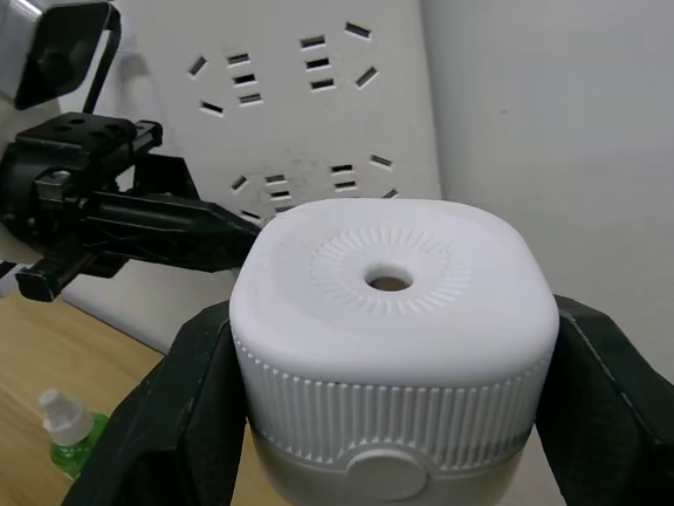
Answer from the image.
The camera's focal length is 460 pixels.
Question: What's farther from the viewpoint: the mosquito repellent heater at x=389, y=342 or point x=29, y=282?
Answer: point x=29, y=282

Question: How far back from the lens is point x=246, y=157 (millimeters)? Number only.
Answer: 159

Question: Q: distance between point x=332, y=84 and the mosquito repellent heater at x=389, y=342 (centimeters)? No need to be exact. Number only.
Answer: 10

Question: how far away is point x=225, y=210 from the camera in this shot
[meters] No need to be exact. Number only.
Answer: 0.16

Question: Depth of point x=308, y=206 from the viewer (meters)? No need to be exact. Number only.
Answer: 0.10

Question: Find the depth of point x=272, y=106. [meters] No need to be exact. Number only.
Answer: 0.15

